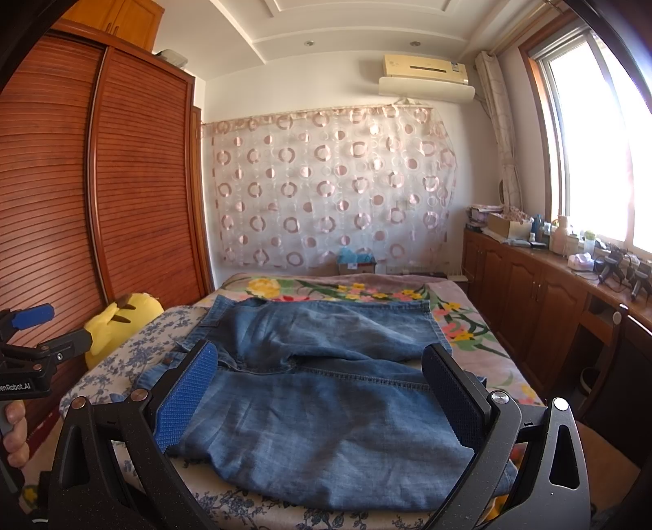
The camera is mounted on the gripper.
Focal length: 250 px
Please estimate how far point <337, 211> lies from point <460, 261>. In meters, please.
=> 1.245 m
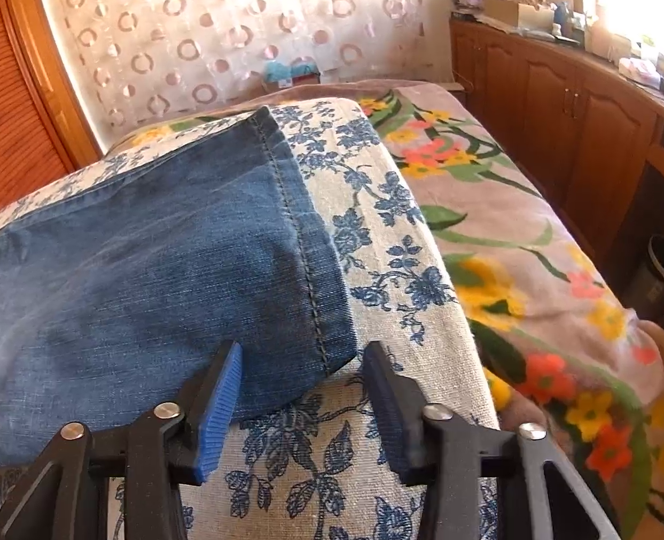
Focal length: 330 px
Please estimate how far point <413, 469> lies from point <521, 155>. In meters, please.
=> 1.645 m
